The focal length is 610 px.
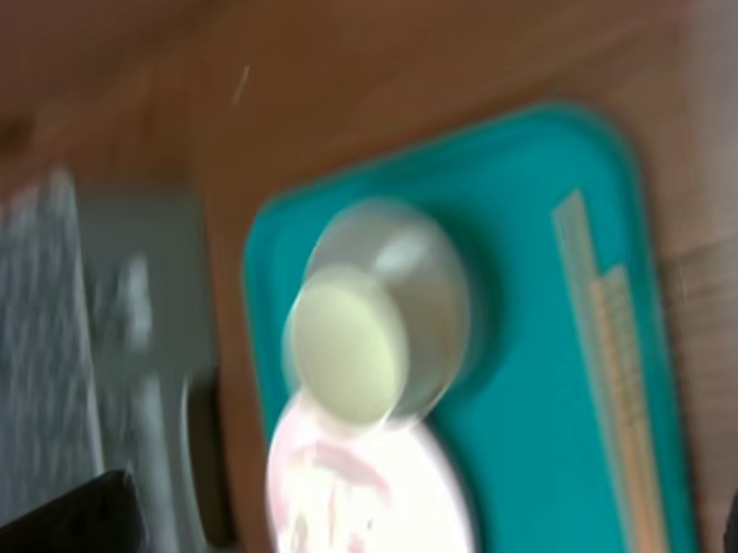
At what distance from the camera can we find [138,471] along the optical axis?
0.50 m

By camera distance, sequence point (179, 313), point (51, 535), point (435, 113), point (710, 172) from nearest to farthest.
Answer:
point (51, 535) → point (710, 172) → point (435, 113) → point (179, 313)

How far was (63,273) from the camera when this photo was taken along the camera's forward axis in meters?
0.56

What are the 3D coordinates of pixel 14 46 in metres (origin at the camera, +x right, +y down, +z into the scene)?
(-0.318, -0.209, 0.586)

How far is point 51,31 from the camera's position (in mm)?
560

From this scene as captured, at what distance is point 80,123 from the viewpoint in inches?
28.47

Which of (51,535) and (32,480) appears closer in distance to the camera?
(51,535)

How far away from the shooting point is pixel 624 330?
0.28 metres

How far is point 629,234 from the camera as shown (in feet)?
0.91

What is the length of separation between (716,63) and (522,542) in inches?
10.41

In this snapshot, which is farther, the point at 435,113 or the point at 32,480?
the point at 32,480

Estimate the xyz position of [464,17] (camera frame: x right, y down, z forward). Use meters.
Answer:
(0.055, -0.148, 0.347)

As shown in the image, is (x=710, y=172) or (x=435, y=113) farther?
(x=435, y=113)

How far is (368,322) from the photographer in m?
0.28

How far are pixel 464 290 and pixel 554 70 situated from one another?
123 millimetres

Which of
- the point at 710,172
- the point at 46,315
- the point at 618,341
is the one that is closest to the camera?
the point at 710,172

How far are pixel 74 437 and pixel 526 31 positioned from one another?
522mm

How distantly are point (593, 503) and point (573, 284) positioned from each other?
0.369ft

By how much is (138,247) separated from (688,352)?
16.60 inches

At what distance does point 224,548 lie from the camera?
53.5cm

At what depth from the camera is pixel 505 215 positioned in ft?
1.08

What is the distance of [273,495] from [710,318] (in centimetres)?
33.5

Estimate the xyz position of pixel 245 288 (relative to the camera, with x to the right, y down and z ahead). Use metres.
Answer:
(-0.094, 0.010, 0.487)
